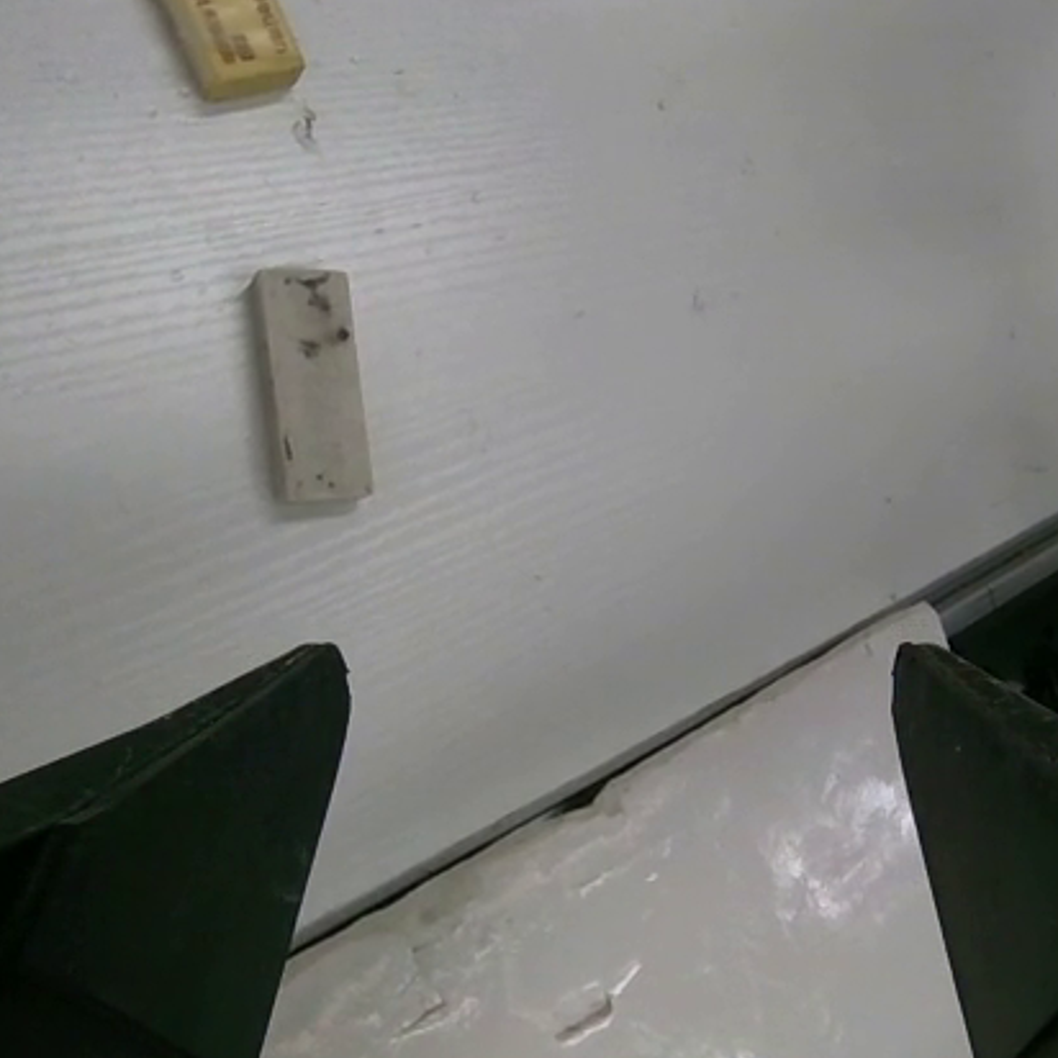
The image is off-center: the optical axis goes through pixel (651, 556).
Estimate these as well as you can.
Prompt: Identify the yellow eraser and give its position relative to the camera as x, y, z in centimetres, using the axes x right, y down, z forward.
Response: [-9.6, -12.3, 22.4]

